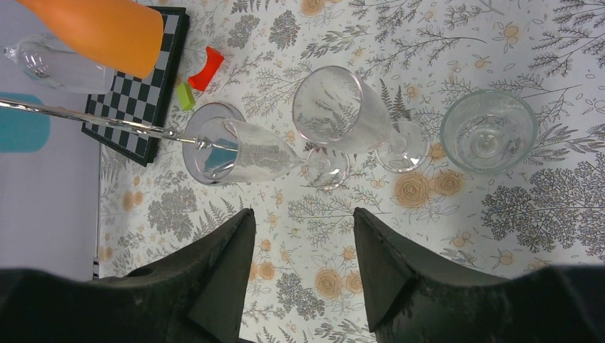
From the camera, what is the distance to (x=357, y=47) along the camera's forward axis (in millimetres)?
422

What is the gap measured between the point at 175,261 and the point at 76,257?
90.5cm

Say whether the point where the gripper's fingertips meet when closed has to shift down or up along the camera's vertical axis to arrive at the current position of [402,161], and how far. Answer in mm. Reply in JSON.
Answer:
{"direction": "up", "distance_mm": 36}

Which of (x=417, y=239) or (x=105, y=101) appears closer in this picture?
(x=417, y=239)

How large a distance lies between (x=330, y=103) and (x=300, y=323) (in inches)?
13.74

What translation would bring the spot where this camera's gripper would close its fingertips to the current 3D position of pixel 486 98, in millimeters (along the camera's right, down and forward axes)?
(150, -81, 103)

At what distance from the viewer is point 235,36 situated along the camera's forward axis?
54.1cm

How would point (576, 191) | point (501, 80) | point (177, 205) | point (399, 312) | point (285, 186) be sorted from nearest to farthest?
point (399, 312) → point (576, 191) → point (501, 80) → point (285, 186) → point (177, 205)

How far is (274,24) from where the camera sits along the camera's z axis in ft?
1.636

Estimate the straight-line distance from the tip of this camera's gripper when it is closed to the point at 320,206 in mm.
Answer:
292

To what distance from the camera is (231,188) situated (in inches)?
20.76

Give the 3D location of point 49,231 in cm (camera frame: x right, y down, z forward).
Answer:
(-61.5, 13.5, 73.3)

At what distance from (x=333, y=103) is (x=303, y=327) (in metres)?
0.350

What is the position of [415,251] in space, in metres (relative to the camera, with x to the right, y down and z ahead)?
(0.033, 0.023, 0.091)

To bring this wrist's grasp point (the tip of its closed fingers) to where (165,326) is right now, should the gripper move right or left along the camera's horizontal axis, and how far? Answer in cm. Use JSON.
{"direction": "left", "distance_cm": 2.6}

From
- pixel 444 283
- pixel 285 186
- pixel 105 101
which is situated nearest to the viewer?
pixel 444 283

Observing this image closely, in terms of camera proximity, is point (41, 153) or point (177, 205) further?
point (41, 153)

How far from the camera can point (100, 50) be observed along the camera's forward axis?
1.060 ft

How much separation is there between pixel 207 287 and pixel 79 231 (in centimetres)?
90.7

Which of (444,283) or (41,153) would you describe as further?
(41,153)

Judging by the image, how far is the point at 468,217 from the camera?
344 mm

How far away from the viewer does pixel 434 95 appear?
369mm

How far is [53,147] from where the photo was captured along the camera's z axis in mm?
746

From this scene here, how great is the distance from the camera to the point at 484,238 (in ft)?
1.097

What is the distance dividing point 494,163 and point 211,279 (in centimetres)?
33.8

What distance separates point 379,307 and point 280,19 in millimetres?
494

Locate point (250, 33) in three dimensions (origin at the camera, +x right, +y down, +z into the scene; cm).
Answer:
(-9.4, -24.0, 52.4)
